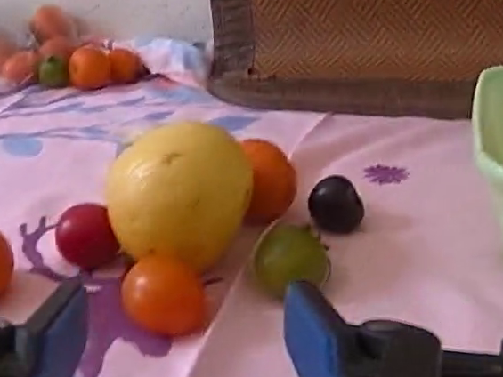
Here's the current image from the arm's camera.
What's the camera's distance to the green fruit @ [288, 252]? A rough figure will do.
10 inches
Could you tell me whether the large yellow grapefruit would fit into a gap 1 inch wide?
No
